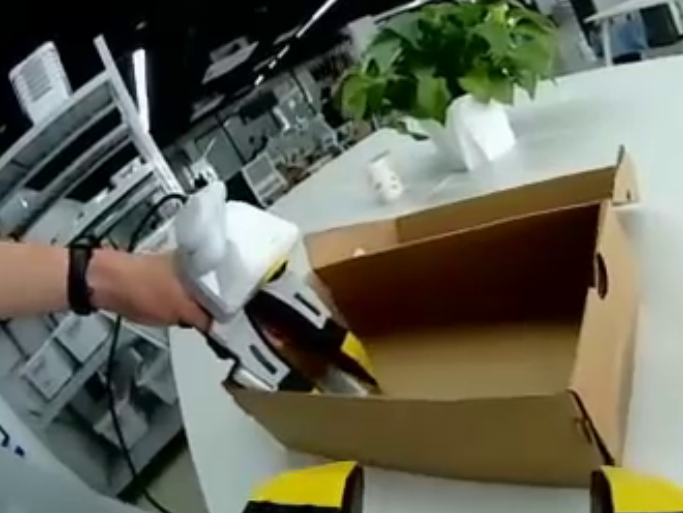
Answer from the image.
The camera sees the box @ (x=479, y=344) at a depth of 33.6 cm.
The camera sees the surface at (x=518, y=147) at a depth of 70.2 cm.
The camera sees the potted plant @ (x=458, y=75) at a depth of 61.4 cm.
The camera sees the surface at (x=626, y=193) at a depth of 27.6 cm.
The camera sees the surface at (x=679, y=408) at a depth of 17.7 cm.
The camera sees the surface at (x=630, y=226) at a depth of 33.9 cm.
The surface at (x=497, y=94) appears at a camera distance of 60.8 cm.
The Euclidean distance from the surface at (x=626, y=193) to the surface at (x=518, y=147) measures 45.9 cm.
